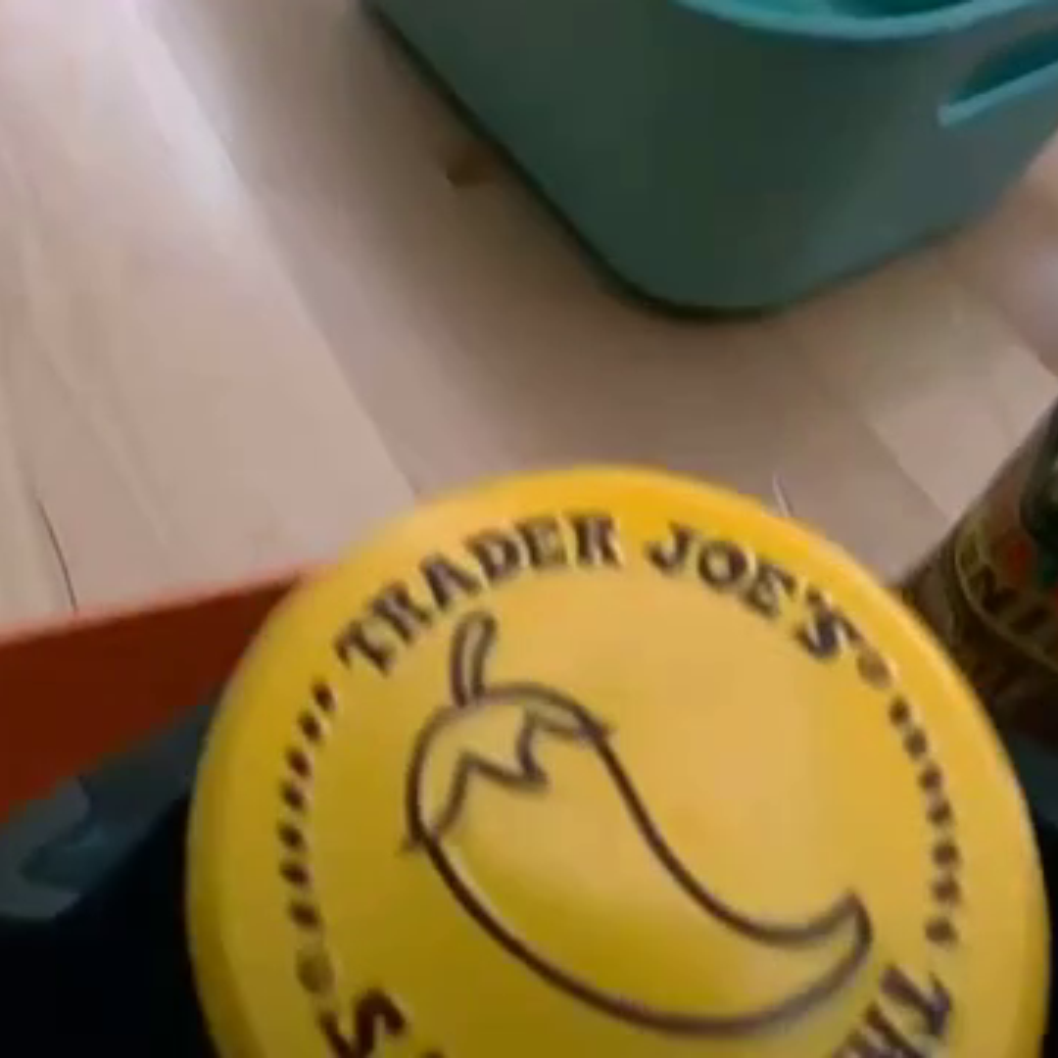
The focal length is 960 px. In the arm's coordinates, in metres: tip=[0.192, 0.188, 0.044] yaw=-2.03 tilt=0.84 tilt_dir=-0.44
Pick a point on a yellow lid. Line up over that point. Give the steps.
Yellow lid: pixel (612, 818)
Going straight down, the gripper lands at: (562, 690)
Gap right in the image ≈ -0.001 m
Gap up in the image ≈ -0.023 m
Image right, in the arm's axes = (cos(yaw), sin(yaw)) = (cos(-2.03), sin(-2.03)) = (-0.443, -0.896)
Image up, in the arm's axes = (-sin(yaw), cos(yaw)) = (0.896, -0.443)
Move = gap right × image right + gap up × image up = -0.001 × (-0.443, -0.896) + (-0.023) × (0.896, -0.443) = (-0.020, 0.011) m
New position = tip + move = (0.192, 0.188) + (-0.020, 0.011) = (0.172, 0.199) m
Distance to move = √((-0.020)² + 0.011²) = 0.023 m
Lined up to begin with (within 0.02 m)? 0.023 ≥ 0.02, so no
